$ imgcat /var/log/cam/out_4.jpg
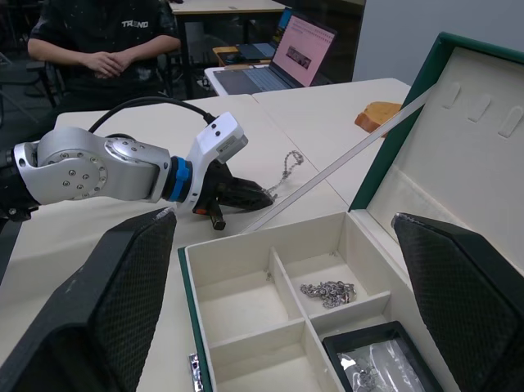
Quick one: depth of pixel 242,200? about 37.4 centimeters
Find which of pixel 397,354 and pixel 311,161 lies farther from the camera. pixel 311,161
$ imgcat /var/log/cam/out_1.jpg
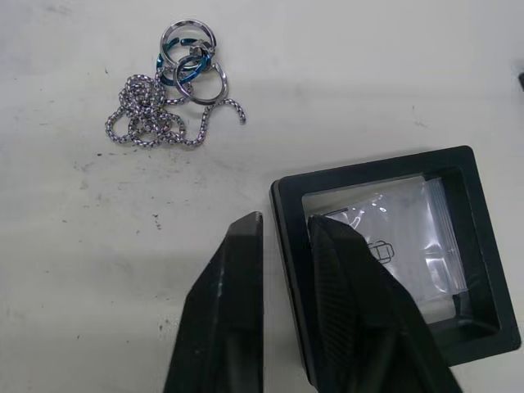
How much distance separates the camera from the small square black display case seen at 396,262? about 11.3 centimeters
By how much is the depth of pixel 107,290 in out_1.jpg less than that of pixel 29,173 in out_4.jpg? 15.7 centimeters
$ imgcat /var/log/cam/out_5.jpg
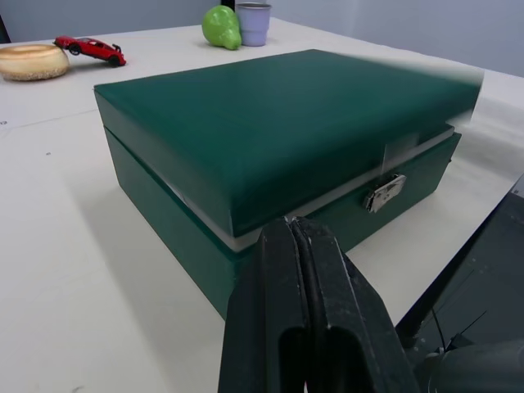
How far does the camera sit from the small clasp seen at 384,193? about 19.7 centimeters
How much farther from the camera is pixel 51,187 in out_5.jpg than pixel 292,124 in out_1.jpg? 13.8 centimeters
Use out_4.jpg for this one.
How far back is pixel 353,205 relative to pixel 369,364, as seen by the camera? about 7.3 centimeters
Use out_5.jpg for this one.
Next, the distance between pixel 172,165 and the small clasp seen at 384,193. about 12.5 centimeters
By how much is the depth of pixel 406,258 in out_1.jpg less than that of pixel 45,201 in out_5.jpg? 12.8 centimeters
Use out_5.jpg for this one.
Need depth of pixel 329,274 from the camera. about 6.6 centimeters
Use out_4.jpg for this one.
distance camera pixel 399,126 about 27.7 centimeters
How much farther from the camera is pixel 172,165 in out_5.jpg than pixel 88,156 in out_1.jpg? 4.2 centimeters
